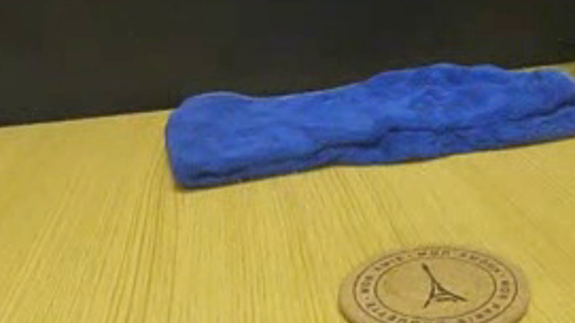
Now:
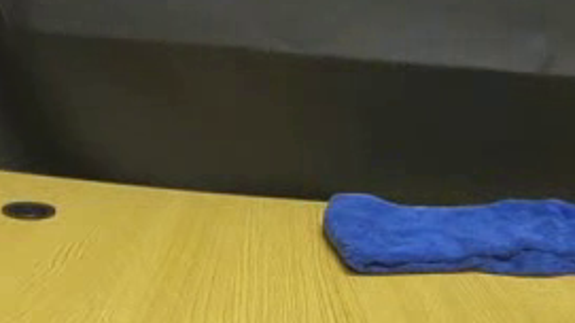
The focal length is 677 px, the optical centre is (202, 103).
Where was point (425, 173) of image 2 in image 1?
[291, 60]
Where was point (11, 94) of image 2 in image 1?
out of view
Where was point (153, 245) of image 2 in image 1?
out of view
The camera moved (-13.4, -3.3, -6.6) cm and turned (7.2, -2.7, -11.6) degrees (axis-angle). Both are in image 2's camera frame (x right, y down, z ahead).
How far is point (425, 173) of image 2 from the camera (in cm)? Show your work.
Same point in image 1: (291, 60)
Lens distortion: too large to triangulate
Depth ~ 75.1 cm
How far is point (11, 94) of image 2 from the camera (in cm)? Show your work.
Same point in image 1: out of view, so can't triangulate
Depth ~ 85.1 cm
